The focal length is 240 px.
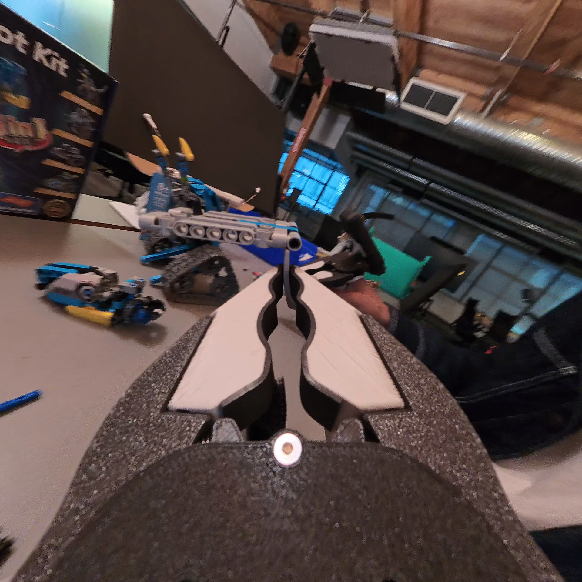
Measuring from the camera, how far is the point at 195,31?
0.47 meters

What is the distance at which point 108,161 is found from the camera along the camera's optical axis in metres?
1.92

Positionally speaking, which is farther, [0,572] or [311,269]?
[311,269]

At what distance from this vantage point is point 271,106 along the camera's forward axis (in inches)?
26.16

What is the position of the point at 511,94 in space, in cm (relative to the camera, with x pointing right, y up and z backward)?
(284.6, 253.3, -315.1)

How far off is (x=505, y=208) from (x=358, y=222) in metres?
5.72

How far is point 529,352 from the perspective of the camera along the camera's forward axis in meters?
0.37

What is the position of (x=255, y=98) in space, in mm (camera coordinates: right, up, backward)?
(-89, 484, -615)

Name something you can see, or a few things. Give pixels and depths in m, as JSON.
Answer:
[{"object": "beige tabletop", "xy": [78, 361], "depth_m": 0.198}, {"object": "dark printed cardboard box", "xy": [48, 125], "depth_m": 0.308}, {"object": "flat dark grey strip", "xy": [289, 284], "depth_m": 0.128}, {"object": "loose thin blue rod", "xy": [19, 401], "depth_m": 0.153}]

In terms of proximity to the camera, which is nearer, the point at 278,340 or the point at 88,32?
the point at 278,340

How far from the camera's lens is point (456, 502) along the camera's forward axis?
44 mm

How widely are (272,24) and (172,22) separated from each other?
5.27 meters

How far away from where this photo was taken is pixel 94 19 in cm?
286.7

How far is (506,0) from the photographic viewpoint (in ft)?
7.59

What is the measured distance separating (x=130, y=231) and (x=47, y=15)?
4.54 metres

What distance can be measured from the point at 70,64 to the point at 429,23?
170.48 inches

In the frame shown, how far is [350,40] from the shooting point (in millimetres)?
687

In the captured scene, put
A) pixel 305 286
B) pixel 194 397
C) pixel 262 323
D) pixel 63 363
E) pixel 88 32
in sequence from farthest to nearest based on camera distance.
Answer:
pixel 88 32 > pixel 63 363 > pixel 305 286 > pixel 262 323 > pixel 194 397
